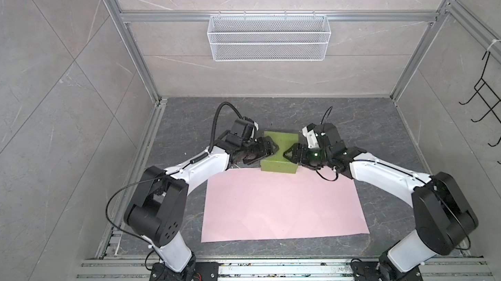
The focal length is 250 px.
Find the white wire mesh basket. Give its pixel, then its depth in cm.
(289, 40), 95.4 cm
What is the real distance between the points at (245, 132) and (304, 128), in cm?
23.0
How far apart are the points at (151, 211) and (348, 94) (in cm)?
105.1
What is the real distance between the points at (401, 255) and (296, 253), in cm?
31.0
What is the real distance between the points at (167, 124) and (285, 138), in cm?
56.4
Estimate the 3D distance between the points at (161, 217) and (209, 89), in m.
0.85
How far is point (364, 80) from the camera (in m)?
1.19
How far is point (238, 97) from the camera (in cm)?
123.2
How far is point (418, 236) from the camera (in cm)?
49.9
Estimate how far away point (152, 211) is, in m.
0.48
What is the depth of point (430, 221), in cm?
45.7
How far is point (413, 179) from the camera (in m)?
0.51
